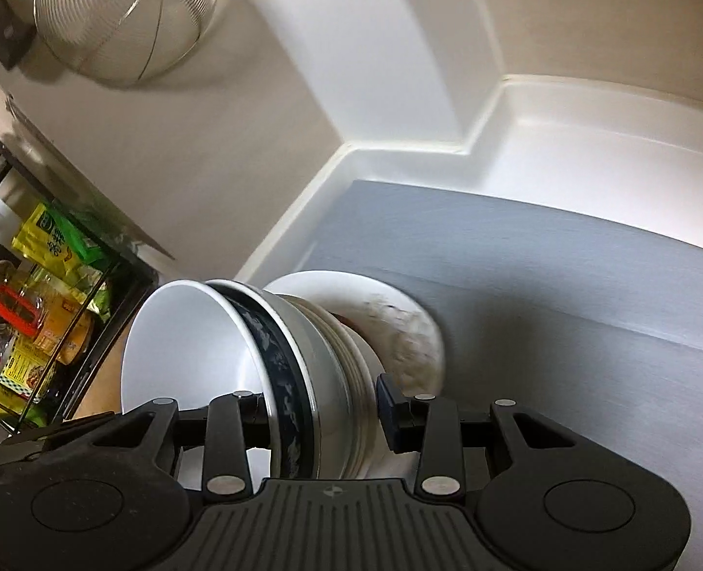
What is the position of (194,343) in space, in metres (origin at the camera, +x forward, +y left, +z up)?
(0.163, 0.075, -0.027)

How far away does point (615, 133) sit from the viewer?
0.956 feet

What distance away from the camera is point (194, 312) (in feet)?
0.512

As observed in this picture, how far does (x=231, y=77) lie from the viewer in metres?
0.268

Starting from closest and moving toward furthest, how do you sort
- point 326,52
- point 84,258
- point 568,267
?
point 568,267 < point 326,52 < point 84,258

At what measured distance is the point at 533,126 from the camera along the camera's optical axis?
0.351 m

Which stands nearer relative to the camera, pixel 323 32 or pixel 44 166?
pixel 323 32

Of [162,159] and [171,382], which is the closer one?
[171,382]

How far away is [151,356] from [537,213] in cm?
29.4

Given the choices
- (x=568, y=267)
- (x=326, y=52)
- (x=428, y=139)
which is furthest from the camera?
(x=428, y=139)

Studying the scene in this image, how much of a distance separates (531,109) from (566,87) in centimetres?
5.5

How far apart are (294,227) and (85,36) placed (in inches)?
10.23

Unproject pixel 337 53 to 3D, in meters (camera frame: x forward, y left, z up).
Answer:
(0.278, 0.010, 0.207)

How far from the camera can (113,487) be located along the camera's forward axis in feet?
0.154

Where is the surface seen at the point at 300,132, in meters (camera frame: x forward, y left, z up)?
(0.342, 0.049, 0.154)

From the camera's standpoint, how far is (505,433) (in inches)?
2.91

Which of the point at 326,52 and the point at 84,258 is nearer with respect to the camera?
the point at 326,52

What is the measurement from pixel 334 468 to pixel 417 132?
0.299 m

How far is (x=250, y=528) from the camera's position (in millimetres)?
45

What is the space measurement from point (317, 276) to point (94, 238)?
370 millimetres

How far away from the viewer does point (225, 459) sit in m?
0.064

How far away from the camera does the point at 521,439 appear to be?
7.0 centimetres
